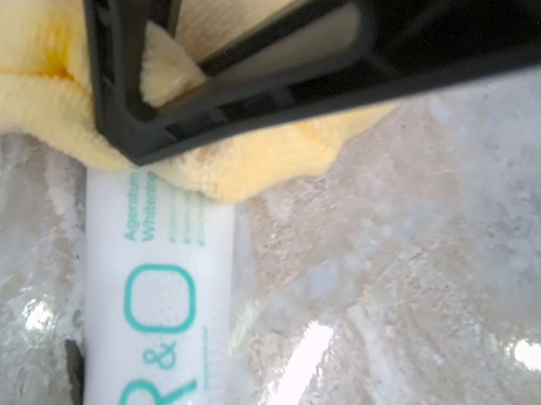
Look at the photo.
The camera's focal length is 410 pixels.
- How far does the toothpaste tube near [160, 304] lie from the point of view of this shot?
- 8.5 cm
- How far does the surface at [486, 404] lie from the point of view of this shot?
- 13.6 cm
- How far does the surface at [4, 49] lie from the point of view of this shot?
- 8.0 cm
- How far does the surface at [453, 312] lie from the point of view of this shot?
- 14.1 cm
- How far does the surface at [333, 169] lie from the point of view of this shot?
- 14.0 cm
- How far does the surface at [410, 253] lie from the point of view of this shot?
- 14.1 cm
